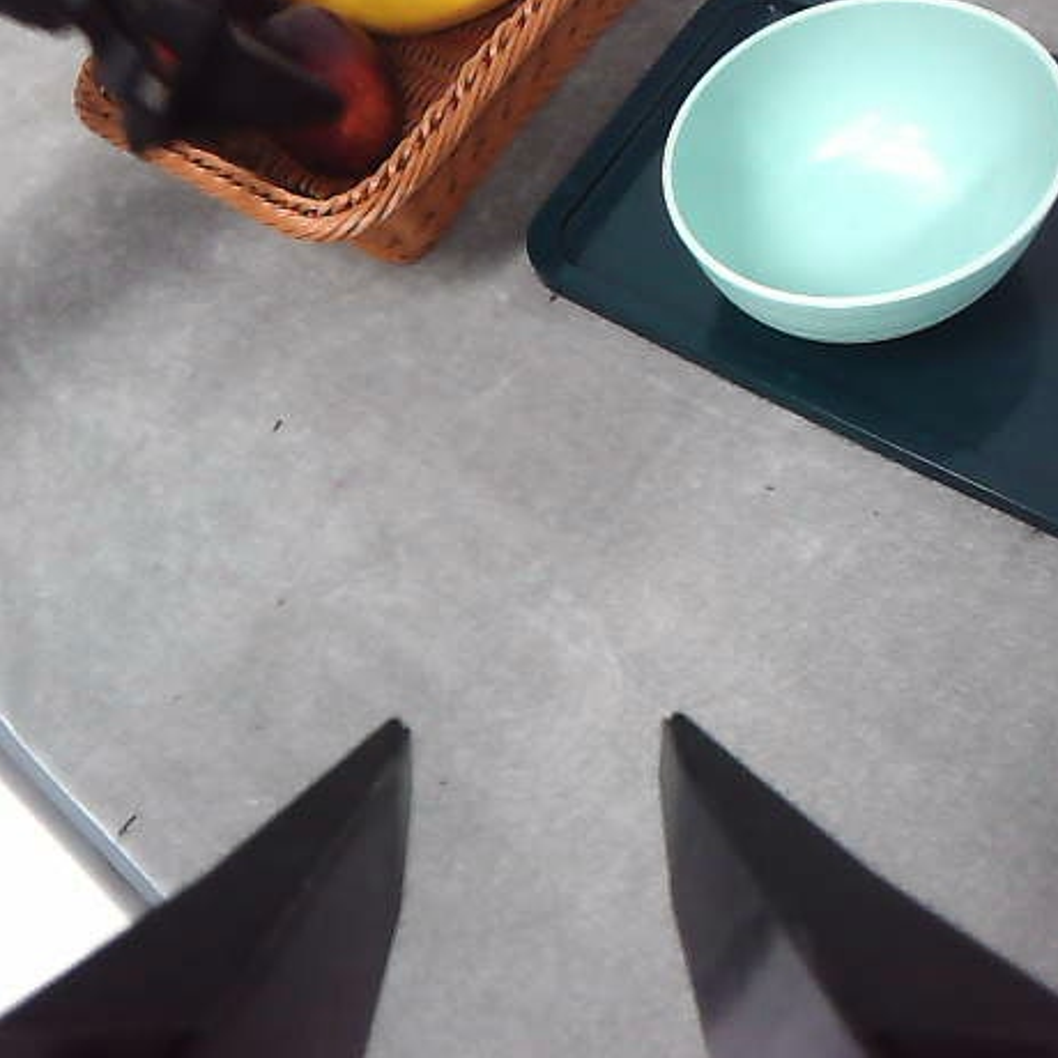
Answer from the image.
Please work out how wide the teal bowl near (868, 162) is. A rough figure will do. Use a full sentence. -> The real-world width of the teal bowl near (868, 162) is close to 12 cm.
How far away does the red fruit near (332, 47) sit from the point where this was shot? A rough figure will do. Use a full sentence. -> Looking through the camera, the red fruit near (332, 47) is about 41 cm away.
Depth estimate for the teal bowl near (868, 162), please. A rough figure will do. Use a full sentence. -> Judging by eye, the teal bowl near (868, 162) is 37 cm from the camera.
